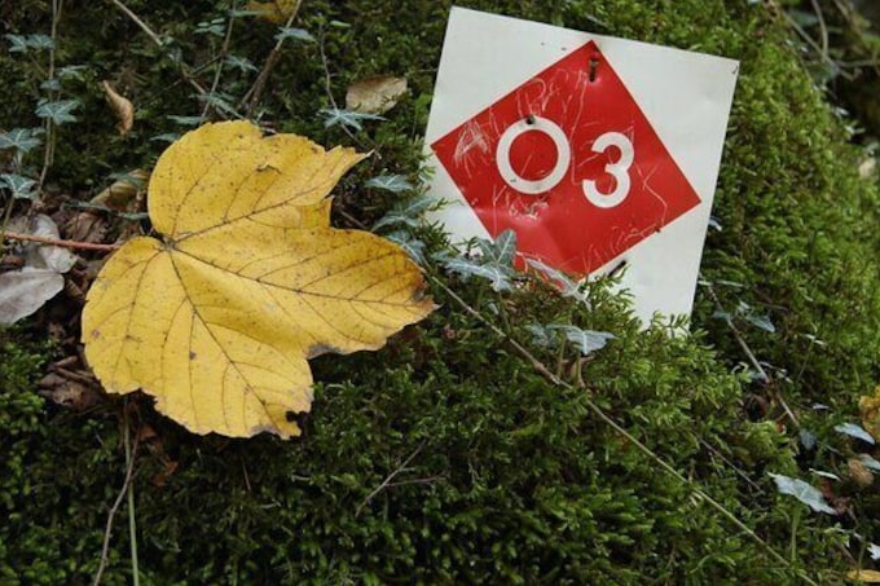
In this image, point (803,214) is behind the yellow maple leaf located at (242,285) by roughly 135 millimetres.
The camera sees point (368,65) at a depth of 555 millimetres.
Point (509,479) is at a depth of 452 millimetres.
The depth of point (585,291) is 513 millimetres.
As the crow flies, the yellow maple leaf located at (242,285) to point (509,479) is 120 millimetres.
